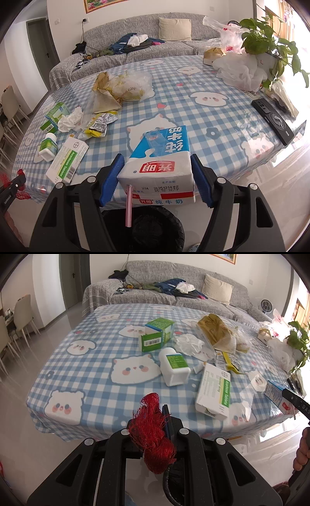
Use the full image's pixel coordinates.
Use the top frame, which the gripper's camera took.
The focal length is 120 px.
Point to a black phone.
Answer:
(273,120)

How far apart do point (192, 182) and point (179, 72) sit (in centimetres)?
41.5

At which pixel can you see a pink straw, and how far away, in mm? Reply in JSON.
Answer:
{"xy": [129, 205], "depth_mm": 73}

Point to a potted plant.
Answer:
(267, 42)

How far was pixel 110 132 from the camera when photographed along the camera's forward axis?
0.247 metres

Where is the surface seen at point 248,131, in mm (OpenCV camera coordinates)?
(200, 11, 209)

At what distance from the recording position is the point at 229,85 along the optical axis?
33.4cm

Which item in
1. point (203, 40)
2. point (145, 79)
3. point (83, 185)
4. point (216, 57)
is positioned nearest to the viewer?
point (83, 185)

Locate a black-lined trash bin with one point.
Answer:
(153,229)

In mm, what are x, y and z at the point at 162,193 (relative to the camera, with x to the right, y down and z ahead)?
(3, 56, 87)

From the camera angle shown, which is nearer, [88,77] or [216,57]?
[216,57]

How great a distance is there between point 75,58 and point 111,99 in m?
1.420

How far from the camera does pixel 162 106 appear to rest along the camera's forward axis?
0.948 ft

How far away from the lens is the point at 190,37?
48.80 inches

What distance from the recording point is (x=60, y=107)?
0.894 ft

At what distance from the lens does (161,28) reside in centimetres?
117.5

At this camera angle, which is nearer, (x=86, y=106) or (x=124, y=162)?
(x=124, y=162)

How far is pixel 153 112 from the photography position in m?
0.275

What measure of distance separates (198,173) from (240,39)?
653mm

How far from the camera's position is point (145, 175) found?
0.278ft

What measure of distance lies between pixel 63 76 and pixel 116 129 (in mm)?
1201
